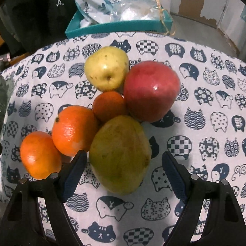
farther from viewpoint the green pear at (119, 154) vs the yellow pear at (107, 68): yellow pear
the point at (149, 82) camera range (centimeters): 10.7
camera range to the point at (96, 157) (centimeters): 9.7
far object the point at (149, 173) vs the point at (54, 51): point at (54, 51)
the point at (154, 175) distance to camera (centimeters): 14.0
